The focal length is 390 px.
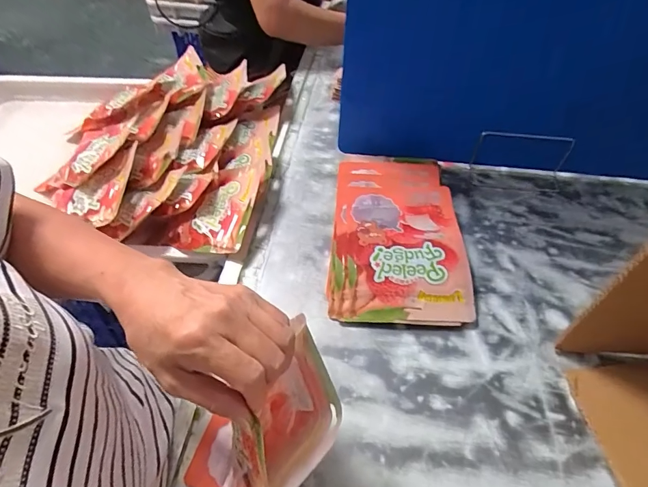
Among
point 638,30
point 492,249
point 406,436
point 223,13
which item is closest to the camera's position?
point 638,30

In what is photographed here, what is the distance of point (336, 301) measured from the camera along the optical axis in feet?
1.61

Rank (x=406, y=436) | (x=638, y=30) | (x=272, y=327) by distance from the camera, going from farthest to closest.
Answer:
(x=406, y=436), (x=638, y=30), (x=272, y=327)

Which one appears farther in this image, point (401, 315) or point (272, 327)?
point (401, 315)

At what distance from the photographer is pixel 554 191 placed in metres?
0.66

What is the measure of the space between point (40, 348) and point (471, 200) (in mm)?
589

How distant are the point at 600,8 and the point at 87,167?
68.4 cm

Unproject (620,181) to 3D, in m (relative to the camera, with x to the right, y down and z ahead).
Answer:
(0.514, -0.107, 0.679)

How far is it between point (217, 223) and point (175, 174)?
13.3cm

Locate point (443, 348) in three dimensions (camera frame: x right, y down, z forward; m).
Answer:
(0.142, 0.125, 0.466)

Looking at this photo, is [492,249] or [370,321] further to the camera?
[492,249]

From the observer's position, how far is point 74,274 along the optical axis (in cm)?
29.7

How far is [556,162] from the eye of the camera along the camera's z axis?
656 mm

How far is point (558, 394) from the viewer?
1.423 feet

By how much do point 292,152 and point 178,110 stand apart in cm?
26.9

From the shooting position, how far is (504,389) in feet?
1.42

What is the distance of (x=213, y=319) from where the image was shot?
0.23m

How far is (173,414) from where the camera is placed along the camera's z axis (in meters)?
0.40

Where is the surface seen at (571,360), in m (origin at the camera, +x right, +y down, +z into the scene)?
(0.290, 0.136, 0.458)

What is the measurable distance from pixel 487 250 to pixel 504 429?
24.8cm

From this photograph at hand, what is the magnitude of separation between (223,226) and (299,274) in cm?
13.5

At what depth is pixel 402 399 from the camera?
42.4 centimetres

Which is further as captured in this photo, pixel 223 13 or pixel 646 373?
pixel 223 13
